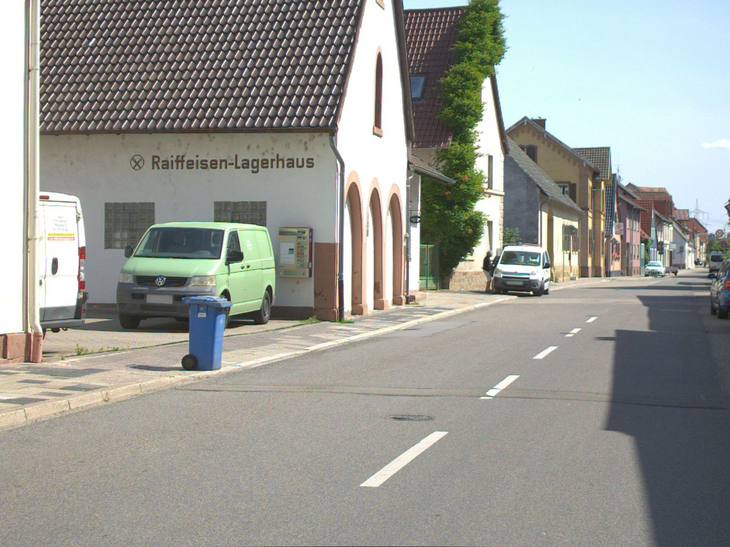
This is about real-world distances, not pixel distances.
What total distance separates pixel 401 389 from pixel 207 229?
11794 mm

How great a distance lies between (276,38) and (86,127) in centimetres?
463

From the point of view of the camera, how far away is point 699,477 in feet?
35.7

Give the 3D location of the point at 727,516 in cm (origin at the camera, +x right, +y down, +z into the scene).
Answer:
(215, 143, 931)

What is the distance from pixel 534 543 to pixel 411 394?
8446mm

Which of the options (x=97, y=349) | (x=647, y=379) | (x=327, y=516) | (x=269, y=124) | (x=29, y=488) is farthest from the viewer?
(x=269, y=124)

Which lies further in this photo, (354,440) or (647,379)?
(647,379)

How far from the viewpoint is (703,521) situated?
9.11 meters

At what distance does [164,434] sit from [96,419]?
130 cm

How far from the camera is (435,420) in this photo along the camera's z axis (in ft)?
46.5

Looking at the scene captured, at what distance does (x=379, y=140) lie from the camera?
3612 centimetres

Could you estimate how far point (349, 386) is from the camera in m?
17.5

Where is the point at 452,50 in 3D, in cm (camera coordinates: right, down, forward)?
(340, -856, 6047)

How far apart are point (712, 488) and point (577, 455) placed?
5.70ft

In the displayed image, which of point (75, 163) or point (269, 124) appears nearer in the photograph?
point (269, 124)

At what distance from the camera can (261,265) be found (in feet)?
96.0

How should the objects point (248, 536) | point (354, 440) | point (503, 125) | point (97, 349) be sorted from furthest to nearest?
1. point (503, 125)
2. point (97, 349)
3. point (354, 440)
4. point (248, 536)

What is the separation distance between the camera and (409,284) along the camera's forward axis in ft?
140

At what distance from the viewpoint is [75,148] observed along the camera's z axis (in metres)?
34.5

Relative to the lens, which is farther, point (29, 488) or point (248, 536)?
point (29, 488)

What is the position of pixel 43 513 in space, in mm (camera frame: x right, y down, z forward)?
(-1839, 1361, 8924)

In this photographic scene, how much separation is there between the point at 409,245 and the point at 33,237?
24.6m

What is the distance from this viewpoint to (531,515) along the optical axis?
9.13 m
